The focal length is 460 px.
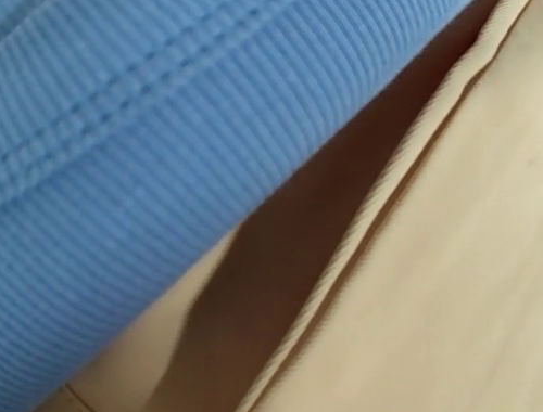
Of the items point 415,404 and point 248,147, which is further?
point 415,404

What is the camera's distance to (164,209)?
0.062 metres

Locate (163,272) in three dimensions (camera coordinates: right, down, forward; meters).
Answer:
(-0.016, 0.010, 0.067)

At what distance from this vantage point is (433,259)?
0.343ft

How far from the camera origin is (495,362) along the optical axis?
10.8cm

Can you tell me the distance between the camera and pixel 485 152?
10.9cm

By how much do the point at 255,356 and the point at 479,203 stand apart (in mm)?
68

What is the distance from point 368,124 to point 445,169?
2.3cm

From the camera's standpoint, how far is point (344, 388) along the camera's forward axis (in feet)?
0.319

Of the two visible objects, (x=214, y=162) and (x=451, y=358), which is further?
(x=451, y=358)

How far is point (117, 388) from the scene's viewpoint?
87 mm

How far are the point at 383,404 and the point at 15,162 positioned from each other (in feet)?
0.307

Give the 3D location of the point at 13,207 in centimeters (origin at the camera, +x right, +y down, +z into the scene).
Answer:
(-3.3, -0.1, 5.3)

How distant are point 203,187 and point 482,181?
0.259 ft

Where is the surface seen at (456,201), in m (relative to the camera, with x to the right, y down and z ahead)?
(0.046, -0.002, 0.106)

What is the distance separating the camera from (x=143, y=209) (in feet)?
0.197

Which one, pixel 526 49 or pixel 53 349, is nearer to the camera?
pixel 53 349

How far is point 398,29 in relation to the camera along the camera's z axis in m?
0.069

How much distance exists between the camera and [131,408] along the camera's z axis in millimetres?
88

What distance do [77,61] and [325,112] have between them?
0.037 meters
